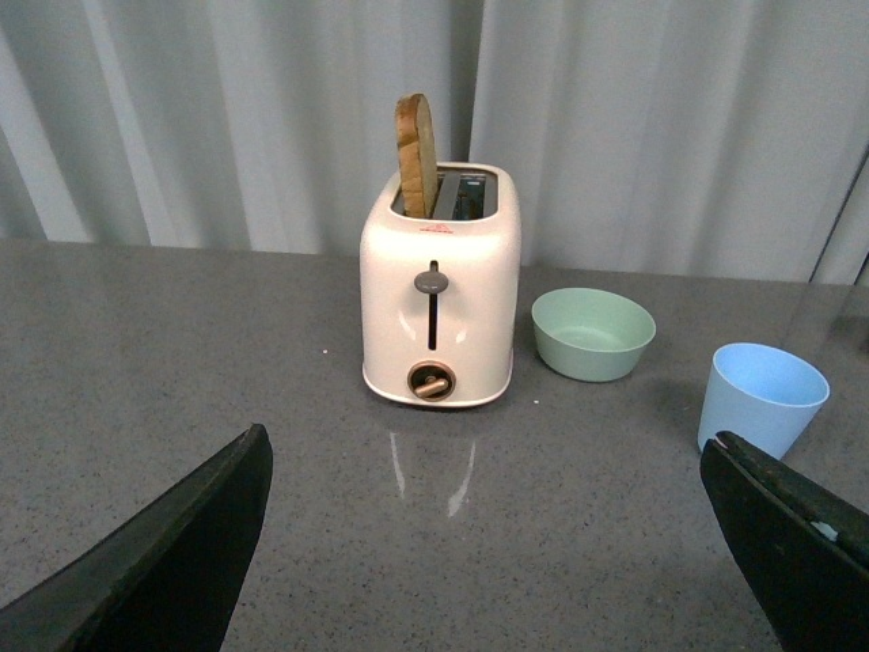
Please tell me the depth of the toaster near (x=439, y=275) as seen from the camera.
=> 0.383 m
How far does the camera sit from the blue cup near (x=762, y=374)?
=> 0.436 m
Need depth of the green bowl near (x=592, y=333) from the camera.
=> 0.581 m
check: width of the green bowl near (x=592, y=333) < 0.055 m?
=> nope
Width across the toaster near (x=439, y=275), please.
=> 0.121 m
